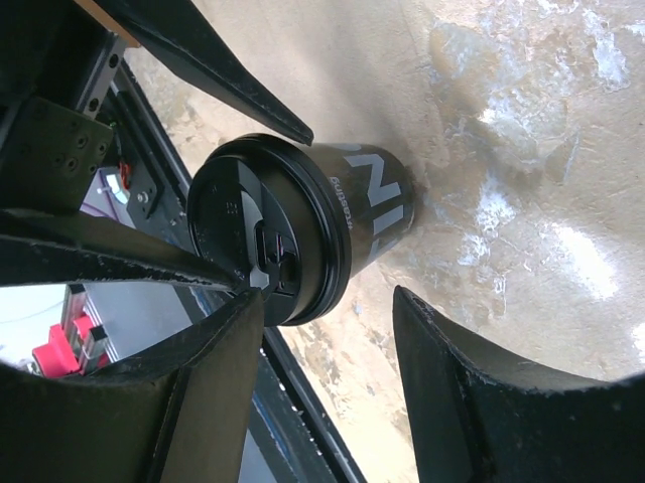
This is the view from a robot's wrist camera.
Prompt: The surface at [608, 208] — depth?
Response: It's about 7 inches away.

Prompt: Verify: the surface at [453, 109] has smaller depth from the camera than the surface at [20, 68]. Yes or no?
Response: No.

Prompt: Work out how far the surface at [431, 260] is from the camera's viewpoint.
Response: I'd estimate 9 inches.

Prompt: Depth reading at the surface at [356, 243]?
Response: The depth is 7 inches.

Prompt: If you measured from the camera, would the surface at [51, 406] or the surface at [50, 348] be closer?
Response: The surface at [51, 406] is the nearer one.

Prompt: Distance between the surface at [356, 243] and the surface at [453, 109] please
Response: Around 4 inches.

Prompt: what is distance between the surface at [51, 406] and the surface at [50, 348]
Response: Approximately 46 inches.

